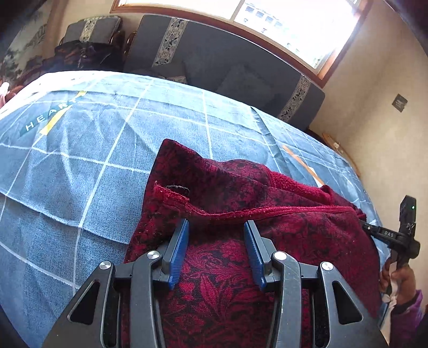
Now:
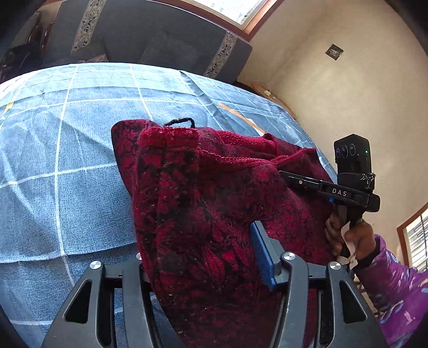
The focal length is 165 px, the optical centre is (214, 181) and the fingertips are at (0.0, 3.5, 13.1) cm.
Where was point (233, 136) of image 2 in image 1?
[287, 180]
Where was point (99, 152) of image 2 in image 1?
[151, 160]
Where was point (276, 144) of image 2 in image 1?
[332, 198]
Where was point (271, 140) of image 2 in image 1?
[327, 193]
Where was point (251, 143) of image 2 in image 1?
[304, 191]
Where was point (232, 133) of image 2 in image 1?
[287, 177]
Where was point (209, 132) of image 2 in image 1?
[261, 171]
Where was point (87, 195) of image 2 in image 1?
[125, 192]
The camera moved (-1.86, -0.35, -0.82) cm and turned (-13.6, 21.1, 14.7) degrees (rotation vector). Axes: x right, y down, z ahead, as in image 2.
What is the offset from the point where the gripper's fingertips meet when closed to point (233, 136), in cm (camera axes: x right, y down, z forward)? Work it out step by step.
Match in image 1: (287, 180)
Lens distortion: too large to triangulate
Depth by eye ≈ 23.6 cm
Right of the camera ≈ 2.7 cm
Down from the camera ≈ -6.7 cm
From the fingertips = (right, down, depth) − fingertips = (2.7, -6.7, 23.6) − (0.0, 3.5, 13.1) = (2.7, -10.2, 10.5) cm
Between the fingers? no
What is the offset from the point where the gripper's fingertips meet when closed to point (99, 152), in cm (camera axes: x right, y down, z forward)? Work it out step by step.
Match in image 1: (151, 160)
Lens distortion: too large to triangulate
Depth by eye ≈ 13.7 cm
Right of the camera ≈ -11.8 cm
Down from the camera ≈ -3.0 cm
From the fingertips = (right, down, depth) − fingertips = (-11.8, -3.0, 13.7) − (0.0, 3.5, 13.1) = (-11.8, -6.5, 0.6) cm
Between the fingers? no
